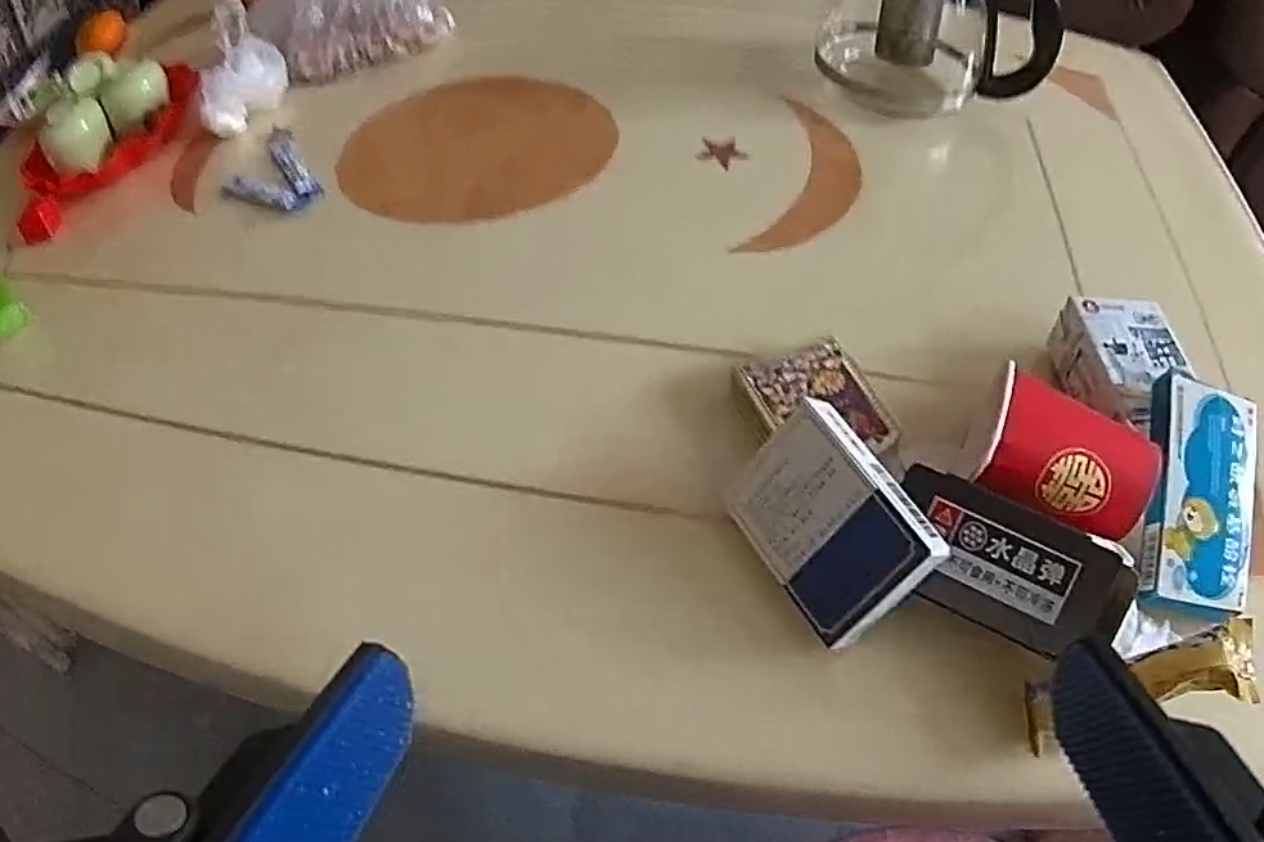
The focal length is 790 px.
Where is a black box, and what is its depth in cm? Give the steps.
Location: (1020, 562)
Edge pixels: (976, 625), (1029, 511)
Size in the image = √((1029 - 976)² + (625 - 511)²) = 126 px
Actual size ≈ 5.1 cm
Depth = focal length · actual size / size in the image = 790 · 5.1 / 126 = 32.0 cm
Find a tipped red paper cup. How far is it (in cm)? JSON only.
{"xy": [1074, 462], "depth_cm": 32.4}
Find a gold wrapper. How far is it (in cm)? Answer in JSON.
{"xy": [1206, 674], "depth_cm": 26.5}
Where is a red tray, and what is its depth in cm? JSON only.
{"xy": [127, 158], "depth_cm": 48.3}
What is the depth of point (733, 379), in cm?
40.8
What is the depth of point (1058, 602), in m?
0.29
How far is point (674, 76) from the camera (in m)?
0.59
